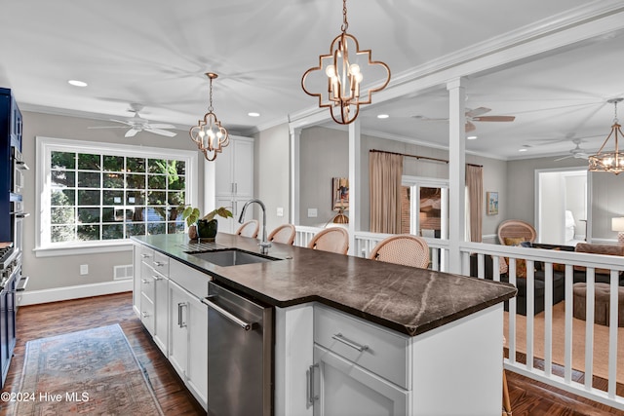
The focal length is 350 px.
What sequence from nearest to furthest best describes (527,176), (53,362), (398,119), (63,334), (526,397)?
(526,397) → (53,362) → (63,334) → (398,119) → (527,176)

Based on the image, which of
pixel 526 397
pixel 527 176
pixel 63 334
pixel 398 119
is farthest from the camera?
pixel 527 176

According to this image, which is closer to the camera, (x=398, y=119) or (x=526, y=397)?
(x=526, y=397)

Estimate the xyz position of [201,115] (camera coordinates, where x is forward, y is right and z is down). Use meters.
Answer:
(4.82, -1.52, -1.27)

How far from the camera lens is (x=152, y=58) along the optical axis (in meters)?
2.92

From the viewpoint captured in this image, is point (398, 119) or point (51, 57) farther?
point (398, 119)

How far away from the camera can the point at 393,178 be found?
586 cm

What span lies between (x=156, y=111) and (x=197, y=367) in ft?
12.1

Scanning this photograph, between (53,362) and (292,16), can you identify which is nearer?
(292,16)

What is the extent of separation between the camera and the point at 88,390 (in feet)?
7.70

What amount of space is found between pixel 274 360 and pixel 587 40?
2.58 meters

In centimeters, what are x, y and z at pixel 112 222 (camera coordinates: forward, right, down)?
(498, -282, 21)

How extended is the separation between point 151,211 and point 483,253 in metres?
4.52

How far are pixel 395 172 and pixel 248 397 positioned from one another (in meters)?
4.98

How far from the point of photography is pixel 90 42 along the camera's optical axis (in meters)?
2.63

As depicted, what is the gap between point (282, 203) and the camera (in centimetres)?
507

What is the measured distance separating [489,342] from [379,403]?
0.51 meters

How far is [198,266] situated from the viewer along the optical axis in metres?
1.84

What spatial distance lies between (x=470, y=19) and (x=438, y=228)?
202 inches

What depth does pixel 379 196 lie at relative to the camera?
5656 mm

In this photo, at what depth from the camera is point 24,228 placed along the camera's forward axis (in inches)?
169

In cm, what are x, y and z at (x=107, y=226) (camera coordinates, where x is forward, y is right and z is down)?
(495, -288, 26)

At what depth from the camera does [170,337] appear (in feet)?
7.75
